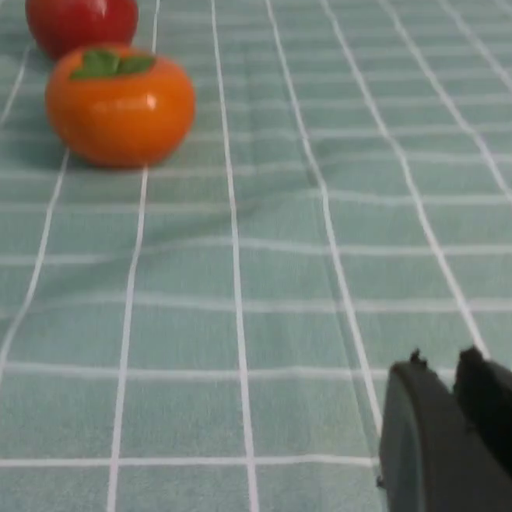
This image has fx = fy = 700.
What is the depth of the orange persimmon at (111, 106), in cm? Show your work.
Physical span ≈ 8.1 cm
Edge pixels: (46, 106), (194, 106)
Apparent span = 194 − 46 = 148 px
Distance = focal length × physical span ÷ apparent span = 700 × 8.1 ÷ 148 = 38.3 cm
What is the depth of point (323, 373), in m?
0.27
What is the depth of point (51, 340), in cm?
29.4
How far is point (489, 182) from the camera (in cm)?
35.9
